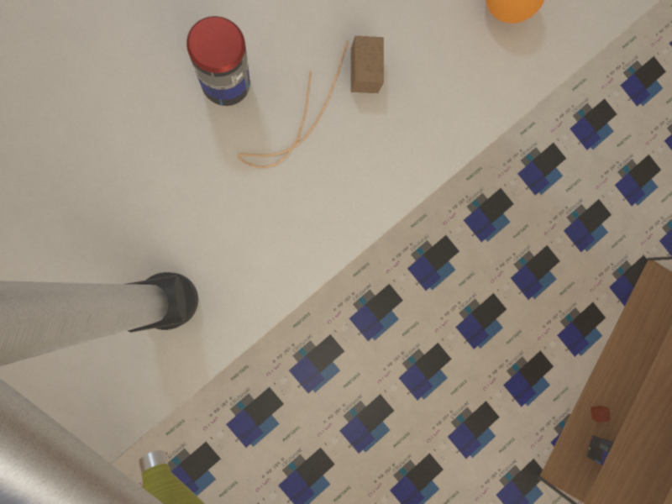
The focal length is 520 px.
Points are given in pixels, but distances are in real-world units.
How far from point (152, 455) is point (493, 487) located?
1272mm

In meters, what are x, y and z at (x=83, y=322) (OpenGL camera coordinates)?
(-0.155, -0.043, -0.317)

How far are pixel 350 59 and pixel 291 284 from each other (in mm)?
326

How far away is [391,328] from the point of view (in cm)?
154.1

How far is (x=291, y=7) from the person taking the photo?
0.720m

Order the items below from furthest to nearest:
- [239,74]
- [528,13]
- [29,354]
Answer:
[528,13] → [239,74] → [29,354]

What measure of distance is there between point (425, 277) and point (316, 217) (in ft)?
2.991

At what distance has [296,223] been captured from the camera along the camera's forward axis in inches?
27.75

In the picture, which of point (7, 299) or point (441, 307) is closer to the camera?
point (7, 299)

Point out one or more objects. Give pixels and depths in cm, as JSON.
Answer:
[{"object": "box", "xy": [367, 64], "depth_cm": 68.5}, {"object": "can", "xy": [219, 60], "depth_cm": 58.2}]

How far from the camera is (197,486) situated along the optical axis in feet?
4.769

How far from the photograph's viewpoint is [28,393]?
2.147 feet

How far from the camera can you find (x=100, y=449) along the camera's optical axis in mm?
661

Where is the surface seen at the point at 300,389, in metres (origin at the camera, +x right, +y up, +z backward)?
(-0.104, -0.399, -1.501)

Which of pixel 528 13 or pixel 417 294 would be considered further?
pixel 417 294

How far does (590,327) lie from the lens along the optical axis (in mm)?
1615

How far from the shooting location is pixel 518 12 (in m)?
0.701

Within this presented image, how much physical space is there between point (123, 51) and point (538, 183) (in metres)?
1.309
